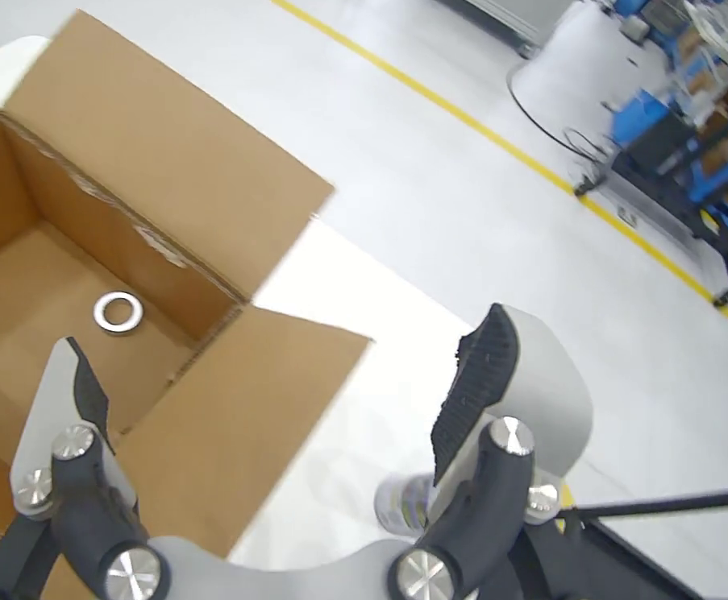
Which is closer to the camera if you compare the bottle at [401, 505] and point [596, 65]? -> The bottle at [401, 505].
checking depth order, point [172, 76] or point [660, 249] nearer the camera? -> Point [172, 76].
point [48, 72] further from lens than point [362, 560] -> Yes.
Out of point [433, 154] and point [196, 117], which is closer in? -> Point [196, 117].
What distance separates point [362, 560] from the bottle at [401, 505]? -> 37.7 centimeters.
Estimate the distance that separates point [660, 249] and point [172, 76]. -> 277.4 centimeters.
